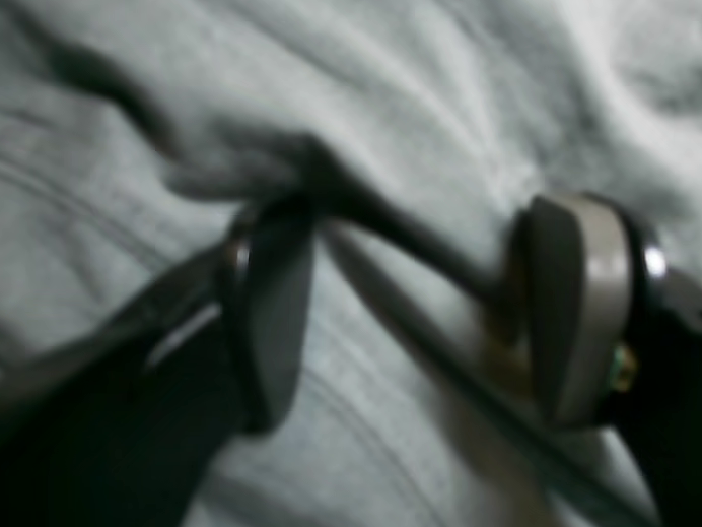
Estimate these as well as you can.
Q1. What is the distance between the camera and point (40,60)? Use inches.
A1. 4.5 inches

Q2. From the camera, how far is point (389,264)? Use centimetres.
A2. 11.1 centimetres

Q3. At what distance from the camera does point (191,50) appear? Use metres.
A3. 0.115 metres

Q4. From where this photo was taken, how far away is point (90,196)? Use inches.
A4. 4.2 inches

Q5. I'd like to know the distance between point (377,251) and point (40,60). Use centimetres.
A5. 7.4 centimetres

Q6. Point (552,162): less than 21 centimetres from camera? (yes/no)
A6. yes

